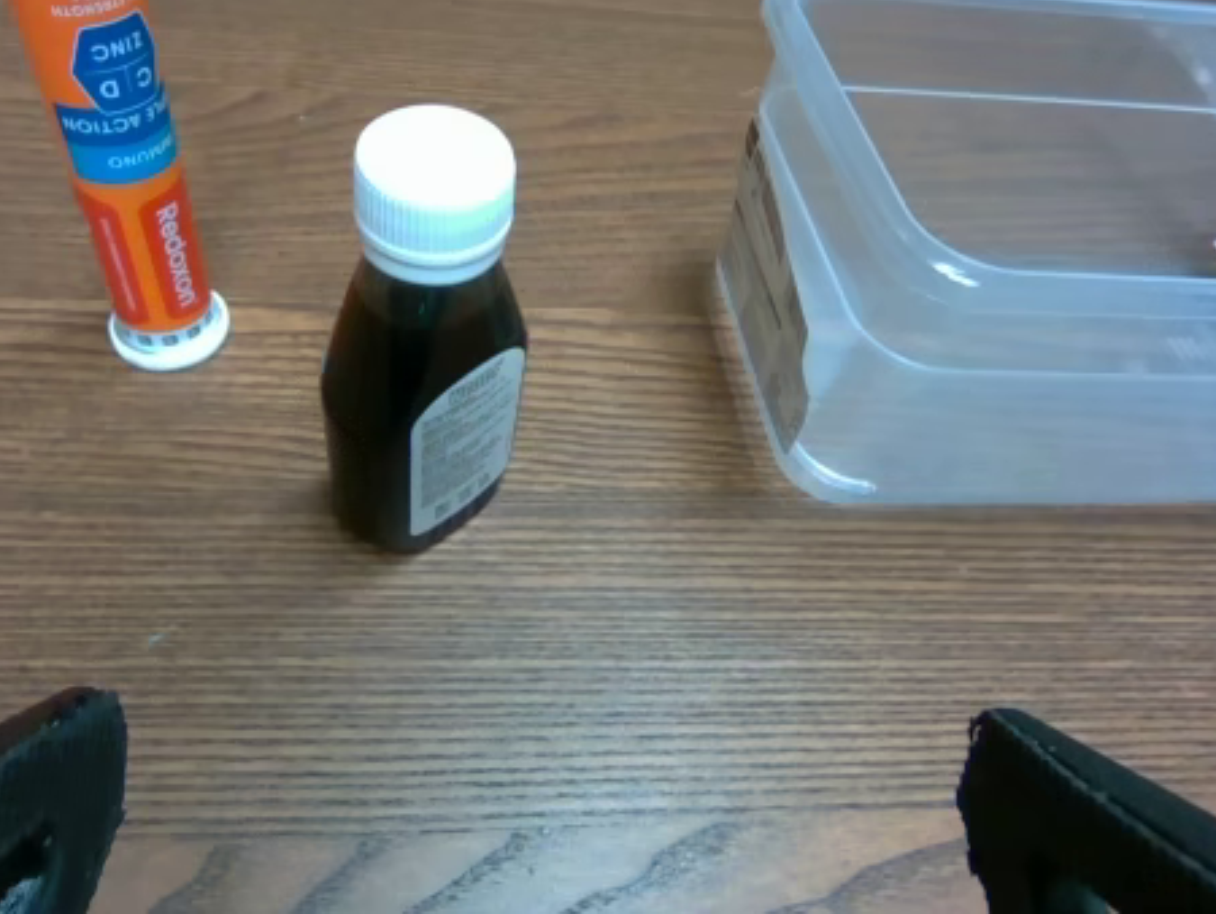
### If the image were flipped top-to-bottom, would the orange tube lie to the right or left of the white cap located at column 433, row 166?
left

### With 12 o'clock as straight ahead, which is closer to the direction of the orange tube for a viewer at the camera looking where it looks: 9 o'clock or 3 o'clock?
9 o'clock

